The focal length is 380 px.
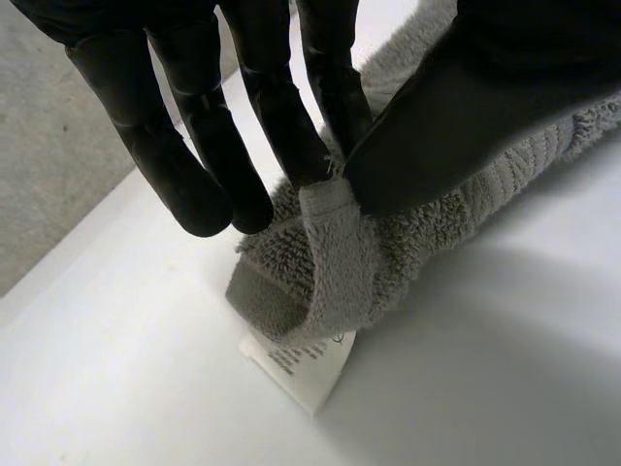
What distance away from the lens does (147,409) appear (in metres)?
0.174

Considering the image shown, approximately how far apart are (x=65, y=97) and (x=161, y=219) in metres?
0.324

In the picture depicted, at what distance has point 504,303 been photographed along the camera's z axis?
0.431ft

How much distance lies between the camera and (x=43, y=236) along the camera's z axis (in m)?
0.537

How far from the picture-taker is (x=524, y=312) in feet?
0.416

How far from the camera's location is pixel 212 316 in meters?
0.194

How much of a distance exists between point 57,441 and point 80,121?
465 mm

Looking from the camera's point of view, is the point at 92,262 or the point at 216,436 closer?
the point at 216,436

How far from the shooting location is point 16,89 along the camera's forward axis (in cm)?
48.4

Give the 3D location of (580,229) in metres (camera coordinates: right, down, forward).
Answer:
(0.099, -0.002, 0.139)

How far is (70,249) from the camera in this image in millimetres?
471

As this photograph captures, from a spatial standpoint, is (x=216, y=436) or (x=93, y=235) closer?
(x=216, y=436)

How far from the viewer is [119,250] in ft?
1.124

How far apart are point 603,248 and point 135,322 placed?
23.9 centimetres

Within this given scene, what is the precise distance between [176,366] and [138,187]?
1.141 ft

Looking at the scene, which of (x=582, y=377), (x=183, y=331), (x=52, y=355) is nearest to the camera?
(x=582, y=377)

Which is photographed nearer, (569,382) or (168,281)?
(569,382)

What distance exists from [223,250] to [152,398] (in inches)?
3.45

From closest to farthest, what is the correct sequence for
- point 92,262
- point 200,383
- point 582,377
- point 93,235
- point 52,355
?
point 582,377 < point 200,383 < point 52,355 < point 92,262 < point 93,235

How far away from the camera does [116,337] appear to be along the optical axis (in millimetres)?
236

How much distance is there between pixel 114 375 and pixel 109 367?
1.2cm

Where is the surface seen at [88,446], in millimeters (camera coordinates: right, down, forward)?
(-107, 101, 181)

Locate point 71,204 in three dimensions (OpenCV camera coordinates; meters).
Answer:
(-0.348, -0.046, 0.547)
